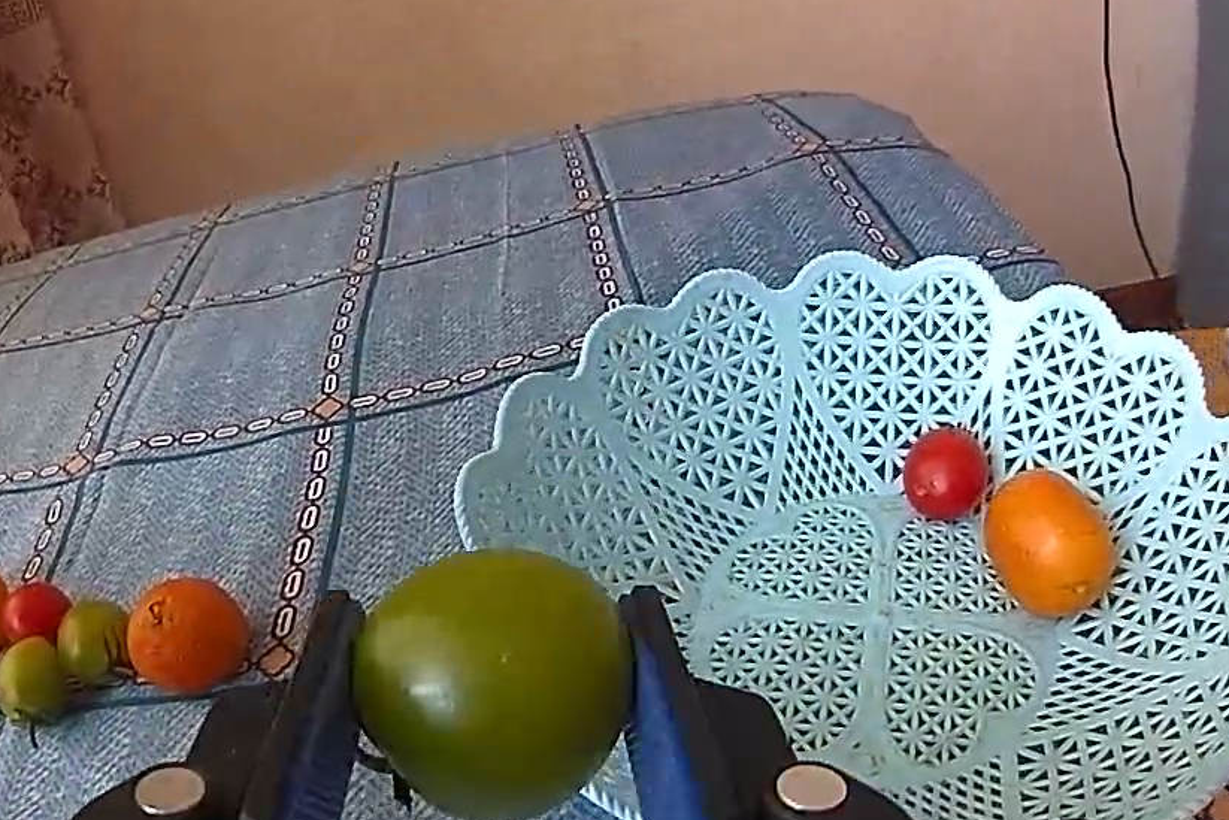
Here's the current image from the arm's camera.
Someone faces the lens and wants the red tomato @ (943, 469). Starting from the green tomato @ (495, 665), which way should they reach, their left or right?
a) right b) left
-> b
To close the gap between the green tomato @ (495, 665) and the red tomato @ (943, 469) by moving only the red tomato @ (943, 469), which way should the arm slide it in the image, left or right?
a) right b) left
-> b
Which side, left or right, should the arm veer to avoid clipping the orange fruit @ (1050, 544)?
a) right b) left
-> b
